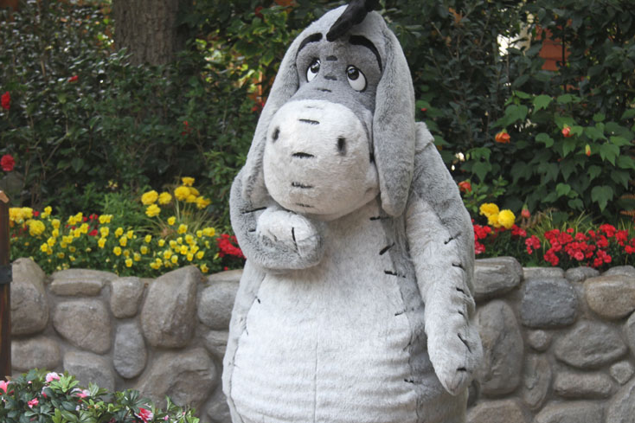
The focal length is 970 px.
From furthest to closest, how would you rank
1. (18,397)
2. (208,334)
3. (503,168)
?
(503,168) → (208,334) → (18,397)

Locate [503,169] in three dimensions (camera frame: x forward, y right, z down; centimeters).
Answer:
(517, 100, -23)

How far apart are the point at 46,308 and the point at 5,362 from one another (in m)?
0.80

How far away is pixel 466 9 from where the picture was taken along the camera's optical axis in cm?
530

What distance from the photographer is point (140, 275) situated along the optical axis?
447 cm

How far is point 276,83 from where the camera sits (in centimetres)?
288

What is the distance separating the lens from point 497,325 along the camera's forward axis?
4.18 metres

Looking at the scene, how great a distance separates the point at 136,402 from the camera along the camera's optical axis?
254 cm

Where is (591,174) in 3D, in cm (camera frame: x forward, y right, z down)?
(479, 136, -18)

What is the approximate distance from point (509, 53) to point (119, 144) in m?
2.17

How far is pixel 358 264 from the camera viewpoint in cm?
271

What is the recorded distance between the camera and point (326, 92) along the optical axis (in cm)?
271

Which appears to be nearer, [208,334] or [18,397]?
[18,397]

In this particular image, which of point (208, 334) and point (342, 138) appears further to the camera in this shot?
point (208, 334)

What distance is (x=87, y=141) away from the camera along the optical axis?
5.29 m

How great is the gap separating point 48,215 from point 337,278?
7.95 ft

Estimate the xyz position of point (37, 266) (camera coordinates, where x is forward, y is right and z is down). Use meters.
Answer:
(4.35, -1.24, 0.25)

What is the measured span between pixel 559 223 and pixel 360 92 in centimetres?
230

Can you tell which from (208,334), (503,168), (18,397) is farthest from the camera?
(503,168)

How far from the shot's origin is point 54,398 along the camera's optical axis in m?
2.48

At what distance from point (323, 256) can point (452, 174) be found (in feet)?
8.48

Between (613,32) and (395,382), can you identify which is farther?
(613,32)

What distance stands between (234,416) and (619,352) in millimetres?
2092
